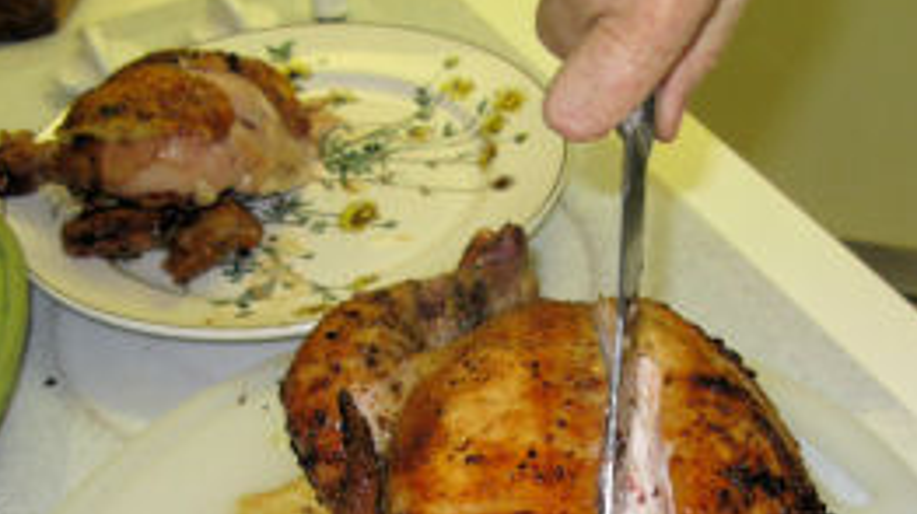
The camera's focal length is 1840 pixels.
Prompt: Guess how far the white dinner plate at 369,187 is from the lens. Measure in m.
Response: 0.964

